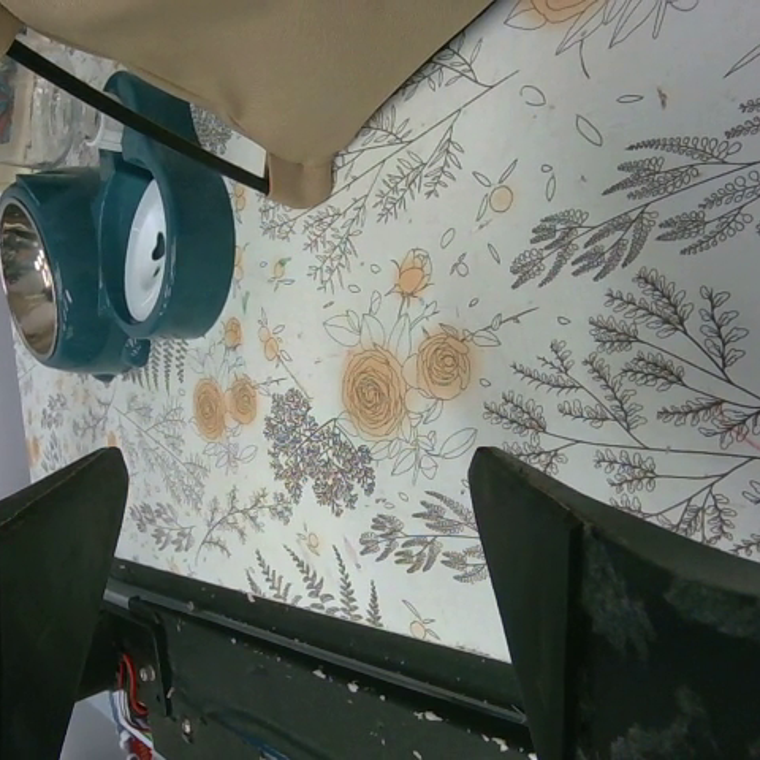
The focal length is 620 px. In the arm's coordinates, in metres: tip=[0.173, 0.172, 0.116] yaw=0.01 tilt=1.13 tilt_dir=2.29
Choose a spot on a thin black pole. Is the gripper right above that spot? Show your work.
Thin black pole: at (21, 54)
Going straight down, the gripper lands at: (544, 421)
Gap right in the image ~ -0.095 m
Gap up in the image ~ 0.118 m
Image right, in the arm's axes = (cos(yaw), sin(yaw)) = (cos(0.01), sin(0.01)) = (1.000, 0.010)
Image up, in the arm's axes = (-sin(yaw), cos(yaw)) = (-0.010, 1.000)
Move = gap right * image right + gap up * image up = -0.095 * (1.000, 0.010) + 0.118 * (-0.010, 1.000) = (-0.096, 0.117) m
Goal = tip + move = (0.173, 0.172) + (-0.096, 0.117) = (0.077, 0.289) m
Length of the move = sqrt((-0.096)**2 + 0.117**2) = 0.151 m
Lined up (within 0.02 m)? 0.151 >= 0.02, so no
